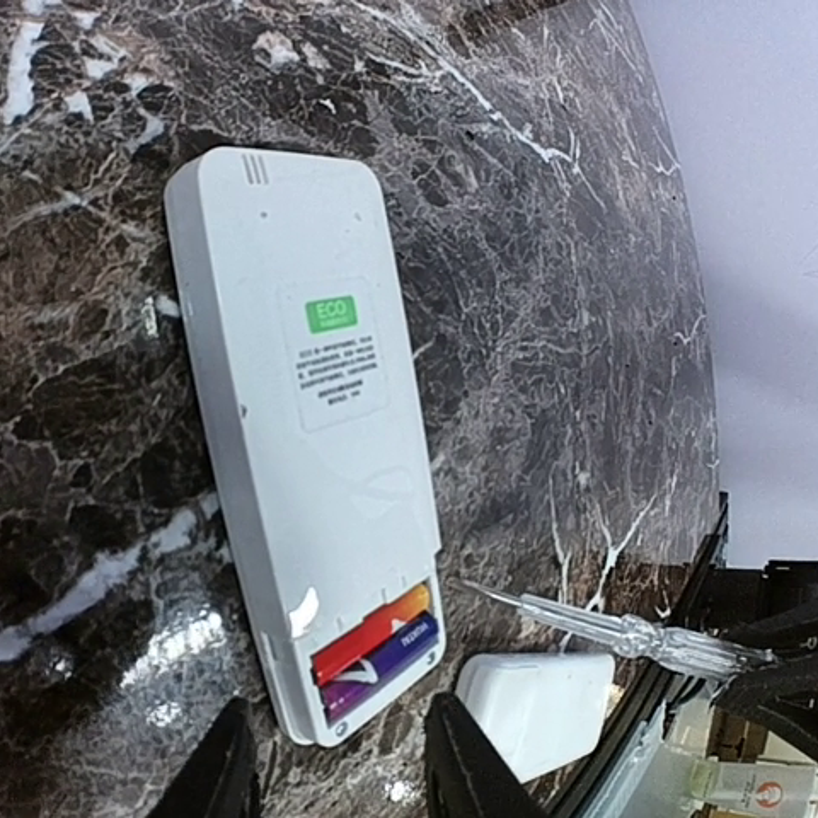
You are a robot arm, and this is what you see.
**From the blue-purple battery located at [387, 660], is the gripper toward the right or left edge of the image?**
left

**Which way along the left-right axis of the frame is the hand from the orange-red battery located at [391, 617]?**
left

